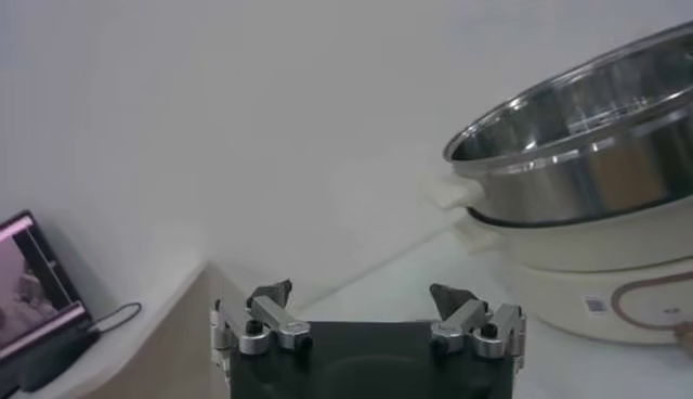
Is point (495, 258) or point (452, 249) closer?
point (495, 258)

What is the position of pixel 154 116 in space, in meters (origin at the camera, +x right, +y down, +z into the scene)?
(-0.367, -0.159, 0.669)

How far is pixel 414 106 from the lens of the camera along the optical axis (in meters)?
0.688

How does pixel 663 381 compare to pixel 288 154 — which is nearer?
pixel 663 381

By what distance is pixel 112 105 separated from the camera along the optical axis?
0.661 m

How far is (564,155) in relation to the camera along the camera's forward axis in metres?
0.284

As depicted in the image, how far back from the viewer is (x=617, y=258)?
11.92 inches

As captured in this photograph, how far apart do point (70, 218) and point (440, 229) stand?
75.0 centimetres

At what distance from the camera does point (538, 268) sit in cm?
36.8

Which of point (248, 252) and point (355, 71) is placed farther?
point (248, 252)

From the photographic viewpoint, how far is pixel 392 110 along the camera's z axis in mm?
688

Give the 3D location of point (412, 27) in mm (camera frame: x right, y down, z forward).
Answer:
(118, -320, 656)

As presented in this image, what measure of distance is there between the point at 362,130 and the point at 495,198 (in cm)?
38.5

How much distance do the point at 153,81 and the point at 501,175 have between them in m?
0.631

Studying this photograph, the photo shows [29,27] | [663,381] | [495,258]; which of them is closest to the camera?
[663,381]

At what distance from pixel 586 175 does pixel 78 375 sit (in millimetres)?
600

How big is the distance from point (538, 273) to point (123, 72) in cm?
74.1

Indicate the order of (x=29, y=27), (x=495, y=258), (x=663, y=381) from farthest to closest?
(x=29, y=27) → (x=495, y=258) → (x=663, y=381)

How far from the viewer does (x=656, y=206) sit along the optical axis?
266 millimetres

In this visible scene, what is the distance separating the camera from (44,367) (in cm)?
48.6

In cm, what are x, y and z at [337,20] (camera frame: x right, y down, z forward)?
(-2.0, -32.9, 64.7)

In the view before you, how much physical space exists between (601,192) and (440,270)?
37.3 cm

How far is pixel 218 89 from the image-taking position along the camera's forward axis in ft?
2.176
